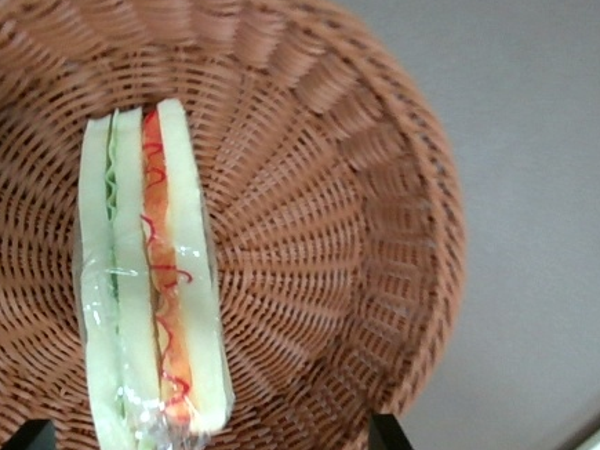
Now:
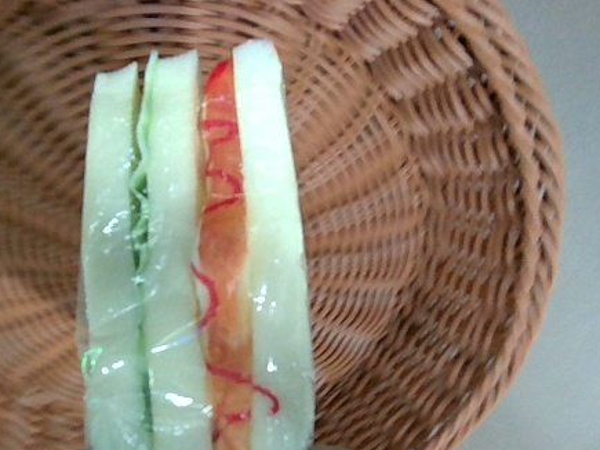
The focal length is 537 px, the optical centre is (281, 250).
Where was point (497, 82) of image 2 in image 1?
[378, 86]
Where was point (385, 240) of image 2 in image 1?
[332, 228]
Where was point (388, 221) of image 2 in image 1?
[331, 211]
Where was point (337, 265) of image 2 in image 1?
[295, 253]
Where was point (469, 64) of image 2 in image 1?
[357, 77]
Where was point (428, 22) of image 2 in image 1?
[321, 52]
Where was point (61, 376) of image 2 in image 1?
[84, 378]
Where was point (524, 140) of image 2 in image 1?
[409, 126]
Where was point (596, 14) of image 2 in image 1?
[466, 32]
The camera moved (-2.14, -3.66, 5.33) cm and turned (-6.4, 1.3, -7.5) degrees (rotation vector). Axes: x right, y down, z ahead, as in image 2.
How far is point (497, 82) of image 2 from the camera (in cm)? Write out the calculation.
In image 1: (378, 86)
Lens distortion: small
With the camera's turn undone = (378, 86) rotated by (6.4, -1.3, 7.5) degrees = (394, 33)
Parallax in x = 394 - 497 = -103 px
Pixels from centre = 394 - 281 = 113 px
Depth = (focal length · move right - pixels from centre · move ahead) / parallax = (537 · (-2.14) - 113 · 5.33) / (-103) = (-1149.18 - 602.29) / (-103) = -1751.47 / (-103) = 17.0 cm
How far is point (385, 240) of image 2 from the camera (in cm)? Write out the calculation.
In image 1: (332, 228)
Lens distortion: small
With the camera's turn undone = (332, 228) rotated by (6.4, -1.3, 7.5) degrees = (327, 174)
Parallax in y = 174 - 240 = -66 px
Pixels from centre = 174 - 250 = -76 px
Depth = (focal length · move down - pixels from centre · move ahead) / parallax = (537 · (-3.66) - (-76) · 5.33) / (-66) = (-1965.42 - (-405.08)) / (-66) = -1560.34 / (-66) = 23.6 cm
